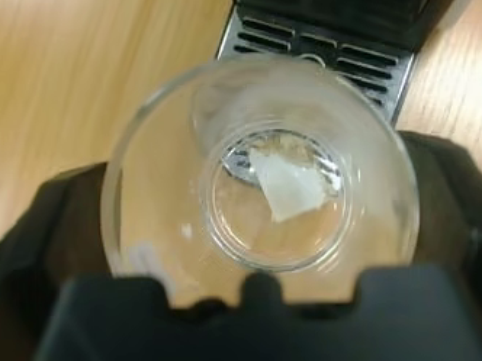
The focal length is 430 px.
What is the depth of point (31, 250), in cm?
8.2
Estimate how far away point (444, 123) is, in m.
0.202
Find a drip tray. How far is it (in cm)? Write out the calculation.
Location: (376, 68)
Edge pixels: (226, 30), (403, 89)
Apparent size = sqrt((403 - 226)^2 + (89 - 30)^2) = 187 px
Actual size ≈ 8.2 cm
Distance from the camera = focal length * actual size / apparent size = 430 * 8.2 / 187 = 18.9 cm
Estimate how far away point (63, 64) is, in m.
0.234
